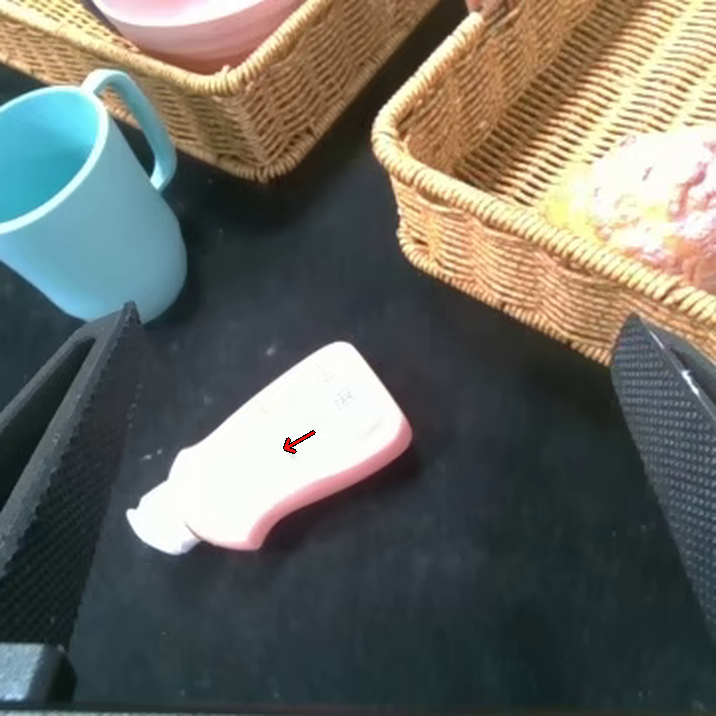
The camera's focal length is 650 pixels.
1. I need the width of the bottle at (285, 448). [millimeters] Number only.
48
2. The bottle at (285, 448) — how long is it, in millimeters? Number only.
113
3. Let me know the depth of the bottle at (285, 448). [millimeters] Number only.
250
